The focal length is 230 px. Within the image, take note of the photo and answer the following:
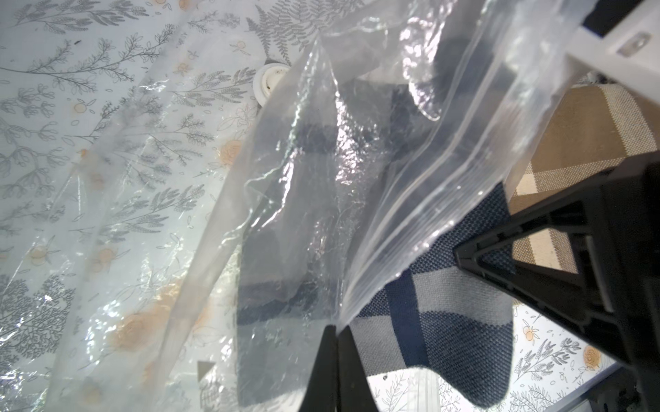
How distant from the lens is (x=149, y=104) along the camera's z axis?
0.232m

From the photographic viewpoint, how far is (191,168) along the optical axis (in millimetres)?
233

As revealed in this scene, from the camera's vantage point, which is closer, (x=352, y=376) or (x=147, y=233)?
(x=352, y=376)

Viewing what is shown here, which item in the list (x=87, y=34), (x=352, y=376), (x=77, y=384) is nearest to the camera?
(x=352, y=376)

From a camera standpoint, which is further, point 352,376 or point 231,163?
point 231,163

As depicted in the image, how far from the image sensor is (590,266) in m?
0.092

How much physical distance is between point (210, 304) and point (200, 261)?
0.131 feet

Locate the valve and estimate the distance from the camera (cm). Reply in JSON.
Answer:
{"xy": [268, 83], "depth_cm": 25.4}

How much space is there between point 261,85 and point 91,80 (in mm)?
158

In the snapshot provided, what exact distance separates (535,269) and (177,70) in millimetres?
342

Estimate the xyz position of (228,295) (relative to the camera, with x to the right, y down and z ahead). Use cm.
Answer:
(-10.1, 8.4, 22.5)

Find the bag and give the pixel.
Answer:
[292,199]

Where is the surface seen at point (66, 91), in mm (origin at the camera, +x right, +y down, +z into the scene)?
(-250, -99, 217)

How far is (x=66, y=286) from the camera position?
0.657ft

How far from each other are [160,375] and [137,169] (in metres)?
0.179

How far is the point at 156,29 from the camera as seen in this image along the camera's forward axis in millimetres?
242

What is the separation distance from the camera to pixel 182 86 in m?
0.241

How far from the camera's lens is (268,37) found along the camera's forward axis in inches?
10.50

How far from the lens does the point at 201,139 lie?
23.8 centimetres
